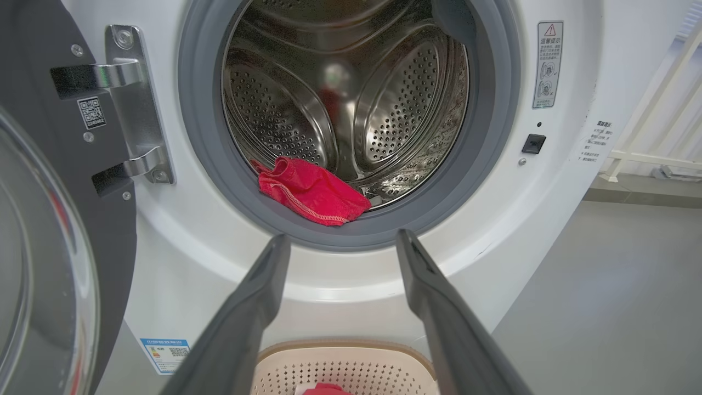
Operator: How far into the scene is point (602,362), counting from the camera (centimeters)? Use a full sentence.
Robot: Along the camera's viewing axis, point (602,362) is 54.6 cm out.
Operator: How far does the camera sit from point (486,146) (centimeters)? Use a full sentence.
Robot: The z-distance from the camera to point (486,146) is 28.8 cm.
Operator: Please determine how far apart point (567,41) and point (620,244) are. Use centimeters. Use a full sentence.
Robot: Measured point to point, point (567,41) and point (620,244) are 110.3 cm apart.
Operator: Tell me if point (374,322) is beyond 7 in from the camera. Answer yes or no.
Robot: yes
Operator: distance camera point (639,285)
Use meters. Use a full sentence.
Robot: In this image, the depth of point (639,285) is roughly 0.766 m.
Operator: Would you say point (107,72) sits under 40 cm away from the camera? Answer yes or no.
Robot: yes
